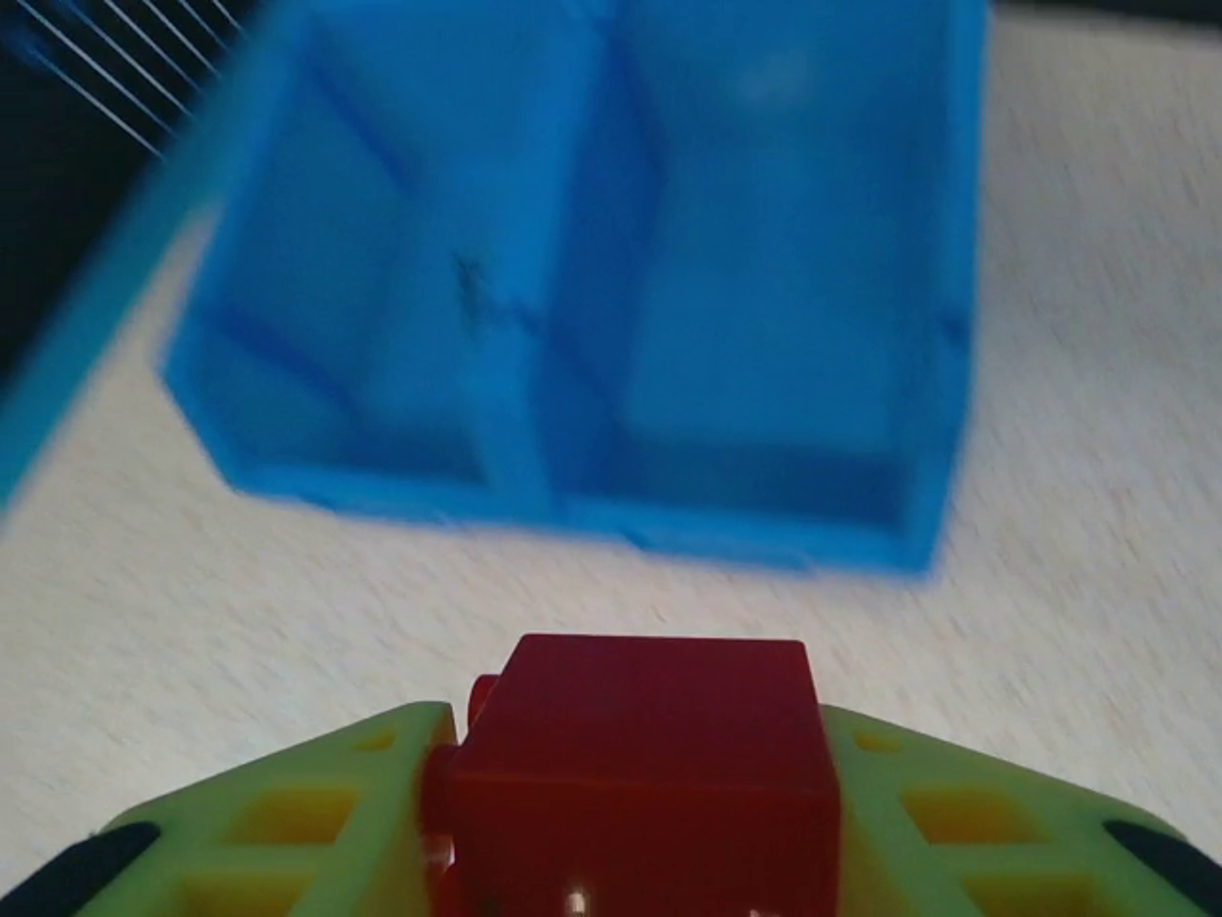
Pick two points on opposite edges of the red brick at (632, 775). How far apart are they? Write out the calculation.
Physical size: about 4.0 cm
Edge pixels: (426, 775), (835, 775)
Size in the image = 835 - 426 = 409 px
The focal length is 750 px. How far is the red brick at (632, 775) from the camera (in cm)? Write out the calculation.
Depth = focal length * physical size / size in the image = 750 * 4.0 / 409 = 7.3 cm
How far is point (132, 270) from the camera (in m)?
0.494
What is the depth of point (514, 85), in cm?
37.4
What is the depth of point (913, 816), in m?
0.068
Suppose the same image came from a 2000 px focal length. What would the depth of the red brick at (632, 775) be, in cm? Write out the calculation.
Depth = focal length * physical size / size in the image = 2000 * 4.0 / 409 = 19.6 cm
